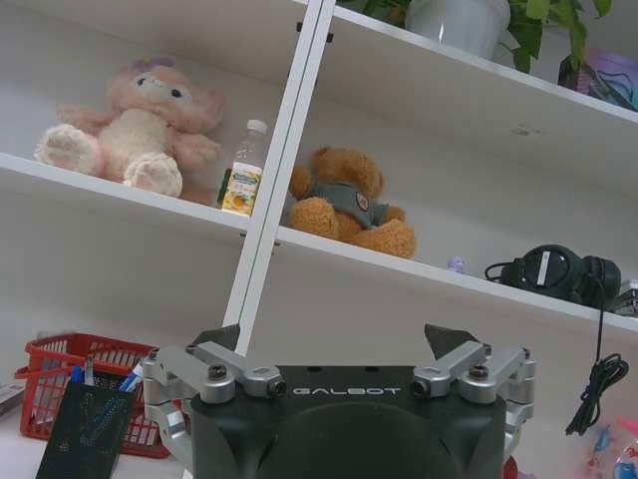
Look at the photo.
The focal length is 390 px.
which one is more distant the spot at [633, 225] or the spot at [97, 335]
The spot at [633, 225]
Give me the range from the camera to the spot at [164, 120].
631 mm
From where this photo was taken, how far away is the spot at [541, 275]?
630 mm
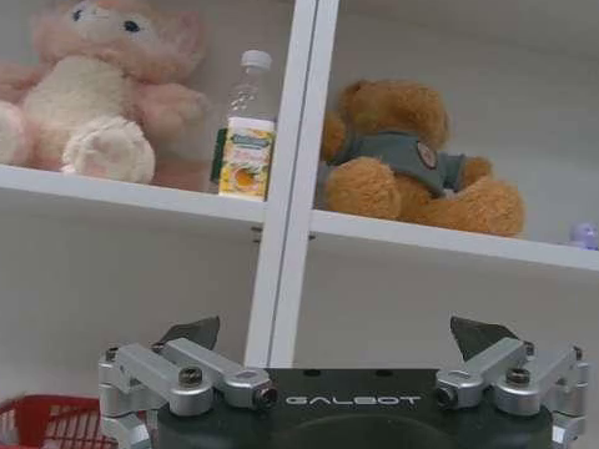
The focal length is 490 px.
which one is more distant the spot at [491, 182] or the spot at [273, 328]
The spot at [491, 182]
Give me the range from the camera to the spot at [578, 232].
521 mm
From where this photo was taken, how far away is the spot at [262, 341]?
390 mm
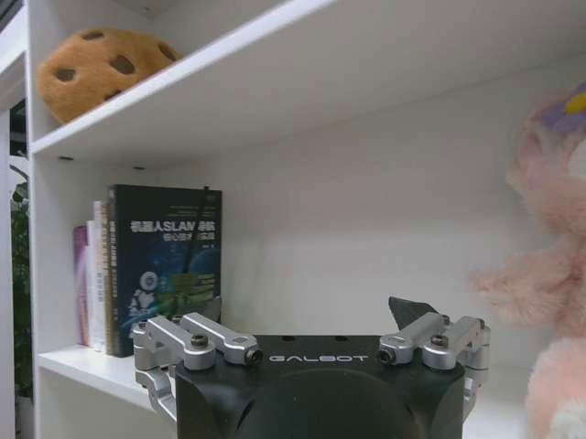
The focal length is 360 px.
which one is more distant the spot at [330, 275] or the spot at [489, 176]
The spot at [330, 275]
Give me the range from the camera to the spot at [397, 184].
481 mm
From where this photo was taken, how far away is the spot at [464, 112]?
428 mm
